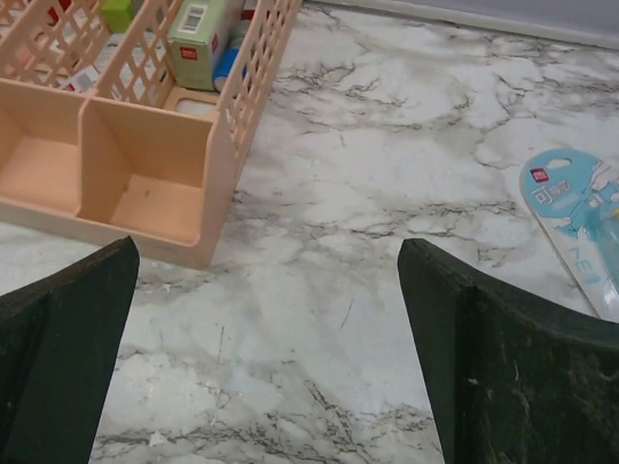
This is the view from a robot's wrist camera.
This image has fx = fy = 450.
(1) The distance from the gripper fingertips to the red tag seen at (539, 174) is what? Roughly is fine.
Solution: 0.28 meters.
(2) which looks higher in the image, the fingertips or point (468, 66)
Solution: Point (468, 66).
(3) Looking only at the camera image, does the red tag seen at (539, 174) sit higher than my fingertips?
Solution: Yes.
